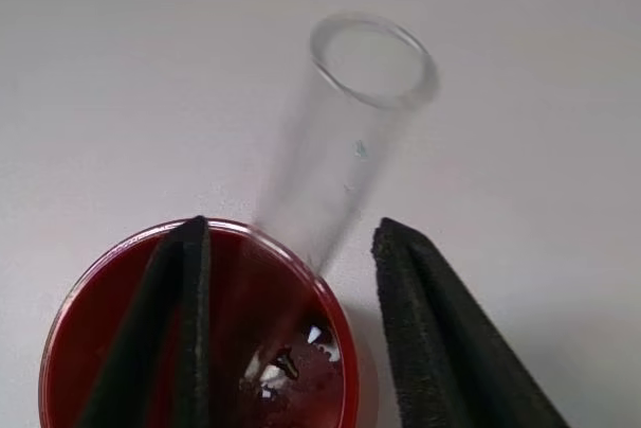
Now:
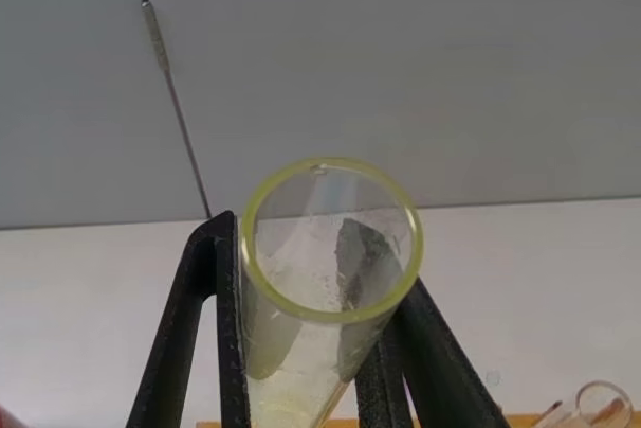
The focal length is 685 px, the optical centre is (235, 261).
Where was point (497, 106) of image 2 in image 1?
out of view
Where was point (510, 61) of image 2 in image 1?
out of view
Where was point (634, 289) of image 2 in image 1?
out of view
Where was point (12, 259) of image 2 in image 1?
out of view
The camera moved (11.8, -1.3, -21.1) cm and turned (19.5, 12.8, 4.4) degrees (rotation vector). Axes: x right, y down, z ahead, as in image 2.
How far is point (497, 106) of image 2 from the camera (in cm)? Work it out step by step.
Same point in image 1: out of view, so can't triangulate
Depth by eye ≈ 39.9 cm
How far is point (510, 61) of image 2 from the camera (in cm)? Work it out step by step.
Same point in image 1: out of view, so can't triangulate
Depth by eye ≈ 36.8 cm
